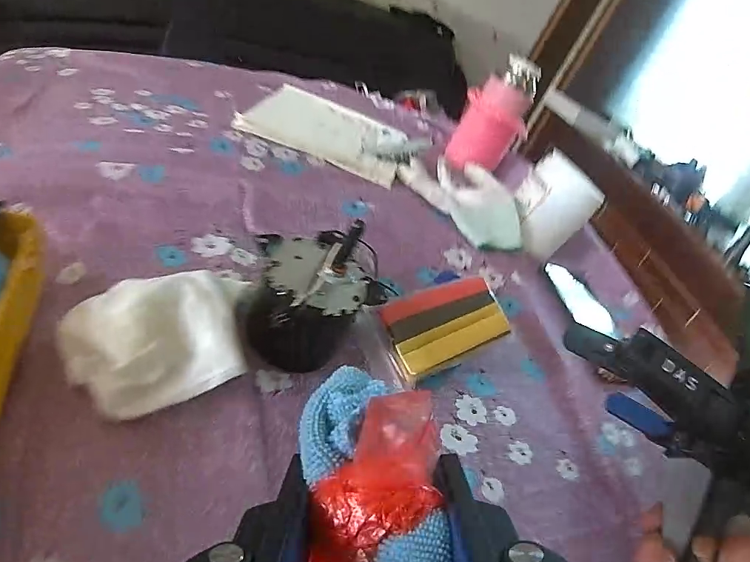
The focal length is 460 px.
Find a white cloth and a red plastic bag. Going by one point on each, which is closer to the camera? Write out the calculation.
White cloth: at (146, 347), depth ≈ 20.0 cm
Red plastic bag: at (380, 494), depth ≈ 9.2 cm
Depths: 9.2 < 20.0
Closer: red plastic bag
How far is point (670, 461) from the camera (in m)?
0.359
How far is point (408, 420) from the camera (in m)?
0.111
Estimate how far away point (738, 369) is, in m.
0.197
